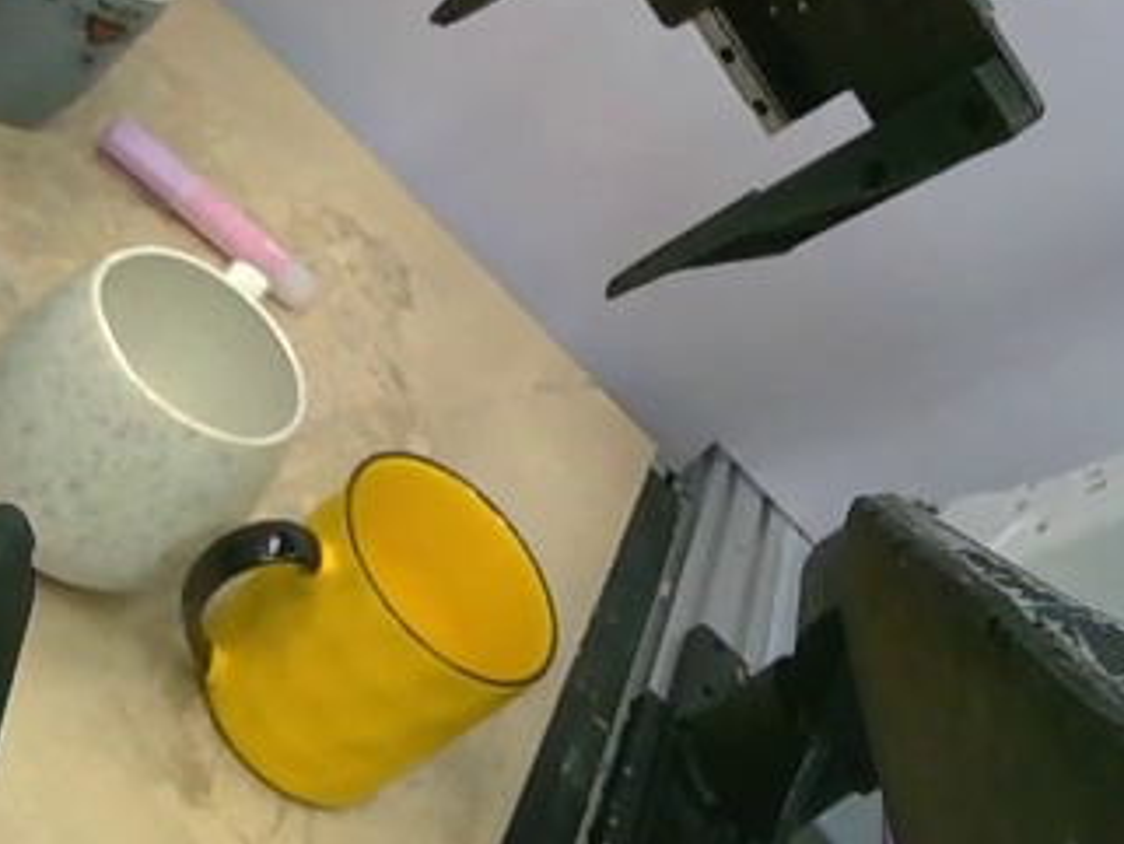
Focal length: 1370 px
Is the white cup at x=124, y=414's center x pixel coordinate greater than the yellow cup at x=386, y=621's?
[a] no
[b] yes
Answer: [a] no
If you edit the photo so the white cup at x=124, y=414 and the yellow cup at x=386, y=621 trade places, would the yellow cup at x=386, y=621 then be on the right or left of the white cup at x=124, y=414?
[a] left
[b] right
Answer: [a] left
